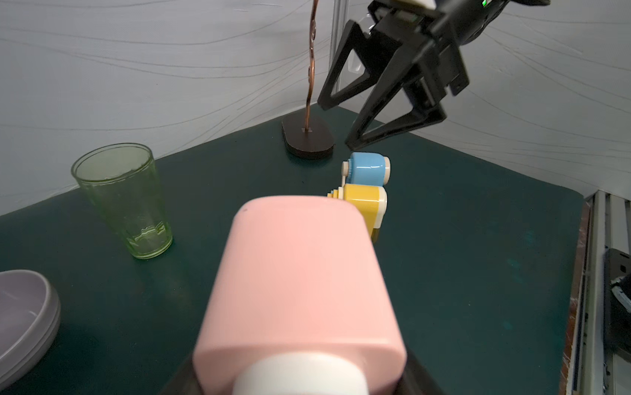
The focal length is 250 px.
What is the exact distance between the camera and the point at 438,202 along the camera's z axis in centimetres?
48.8

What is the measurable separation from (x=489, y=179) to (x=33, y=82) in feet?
2.766

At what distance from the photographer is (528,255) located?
15.96 inches

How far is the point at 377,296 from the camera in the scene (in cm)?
7.1

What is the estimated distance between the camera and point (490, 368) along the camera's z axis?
0.278m

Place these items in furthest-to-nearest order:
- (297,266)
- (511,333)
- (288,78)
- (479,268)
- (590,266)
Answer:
1. (288,78)
2. (590,266)
3. (479,268)
4. (511,333)
5. (297,266)

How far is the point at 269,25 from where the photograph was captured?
2.066 feet

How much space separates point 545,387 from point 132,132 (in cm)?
71.8

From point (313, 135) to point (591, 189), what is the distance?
0.618 meters

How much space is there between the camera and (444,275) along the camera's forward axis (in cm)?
36.5

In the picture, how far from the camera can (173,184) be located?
47.9 centimetres

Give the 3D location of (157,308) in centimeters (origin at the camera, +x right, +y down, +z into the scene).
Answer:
(-19.4, 12.7, 29.6)

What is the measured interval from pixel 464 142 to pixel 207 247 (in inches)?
26.83

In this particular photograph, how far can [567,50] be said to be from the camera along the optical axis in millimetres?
514

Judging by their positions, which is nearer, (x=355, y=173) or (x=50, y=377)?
(x=50, y=377)

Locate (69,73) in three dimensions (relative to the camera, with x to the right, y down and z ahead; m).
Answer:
(-0.401, -0.188, 0.389)

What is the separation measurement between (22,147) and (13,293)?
0.262m

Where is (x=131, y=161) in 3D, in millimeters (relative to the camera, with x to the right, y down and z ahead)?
(-240, -44, 315)

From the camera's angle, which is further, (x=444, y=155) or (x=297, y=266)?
(x=444, y=155)

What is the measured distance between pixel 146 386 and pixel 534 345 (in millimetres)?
426

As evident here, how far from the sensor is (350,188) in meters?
0.358

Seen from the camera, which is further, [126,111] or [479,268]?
[126,111]

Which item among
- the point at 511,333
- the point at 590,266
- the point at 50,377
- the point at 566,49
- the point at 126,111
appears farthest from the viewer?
the point at 566,49
